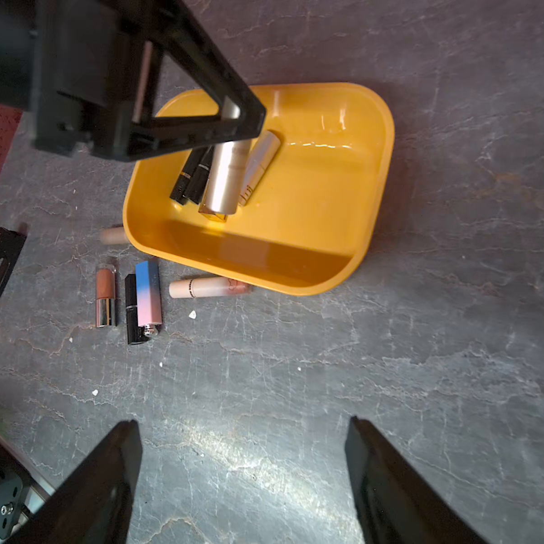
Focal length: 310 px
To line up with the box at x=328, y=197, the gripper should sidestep right.
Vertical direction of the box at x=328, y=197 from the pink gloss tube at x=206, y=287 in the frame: up
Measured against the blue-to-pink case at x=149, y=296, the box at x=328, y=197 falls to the right in the image.
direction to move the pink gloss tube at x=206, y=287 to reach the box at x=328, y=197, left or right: right
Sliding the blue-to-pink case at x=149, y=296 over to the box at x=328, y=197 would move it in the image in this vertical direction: up.
